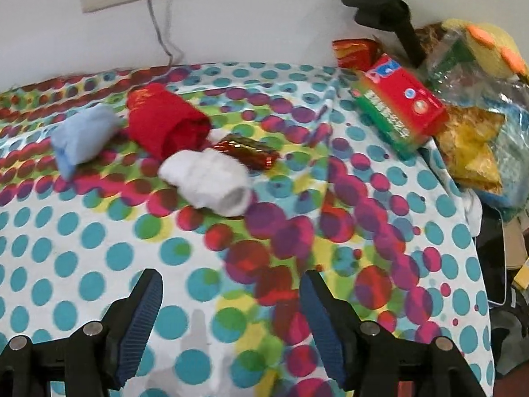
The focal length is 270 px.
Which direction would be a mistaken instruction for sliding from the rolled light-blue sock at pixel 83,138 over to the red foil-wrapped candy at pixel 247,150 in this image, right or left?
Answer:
Left
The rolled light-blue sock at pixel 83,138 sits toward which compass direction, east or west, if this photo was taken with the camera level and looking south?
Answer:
East
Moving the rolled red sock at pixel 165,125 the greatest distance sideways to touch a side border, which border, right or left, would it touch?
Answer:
Right
